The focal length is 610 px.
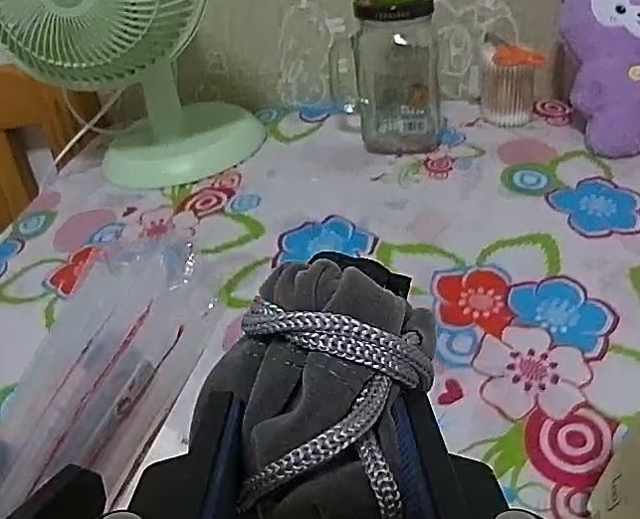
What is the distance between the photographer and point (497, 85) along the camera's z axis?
22.76 inches

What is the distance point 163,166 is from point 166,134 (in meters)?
0.05

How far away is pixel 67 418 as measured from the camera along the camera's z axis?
0.14 meters

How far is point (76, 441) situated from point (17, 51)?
464 millimetres

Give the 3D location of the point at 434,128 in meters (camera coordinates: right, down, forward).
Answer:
(0.105, -0.120, 0.548)

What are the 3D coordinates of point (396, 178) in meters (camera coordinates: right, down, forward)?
(0.067, -0.071, 0.531)

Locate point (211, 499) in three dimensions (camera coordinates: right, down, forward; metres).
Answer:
(-0.017, 0.037, 0.088)

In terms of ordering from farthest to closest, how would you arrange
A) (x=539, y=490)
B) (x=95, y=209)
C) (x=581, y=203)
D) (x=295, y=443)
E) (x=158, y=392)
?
(x=95, y=209)
(x=581, y=203)
(x=539, y=490)
(x=158, y=392)
(x=295, y=443)

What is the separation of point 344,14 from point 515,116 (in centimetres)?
21.7

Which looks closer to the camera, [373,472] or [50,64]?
[373,472]

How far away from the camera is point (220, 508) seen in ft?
0.30

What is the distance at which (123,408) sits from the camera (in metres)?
0.14

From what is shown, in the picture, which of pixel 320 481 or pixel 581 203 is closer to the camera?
pixel 320 481

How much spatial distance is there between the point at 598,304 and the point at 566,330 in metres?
0.04

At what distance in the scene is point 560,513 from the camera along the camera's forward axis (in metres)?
0.25

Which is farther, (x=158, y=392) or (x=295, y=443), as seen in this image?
(x=158, y=392)

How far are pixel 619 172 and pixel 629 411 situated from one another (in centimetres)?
28.0

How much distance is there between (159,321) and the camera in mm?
164

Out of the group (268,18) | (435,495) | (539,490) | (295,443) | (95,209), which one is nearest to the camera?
(435,495)

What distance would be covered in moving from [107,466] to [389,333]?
0.08 metres

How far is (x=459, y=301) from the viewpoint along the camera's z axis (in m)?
0.39

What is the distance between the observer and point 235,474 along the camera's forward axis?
0.10m

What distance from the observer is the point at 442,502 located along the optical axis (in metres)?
0.08
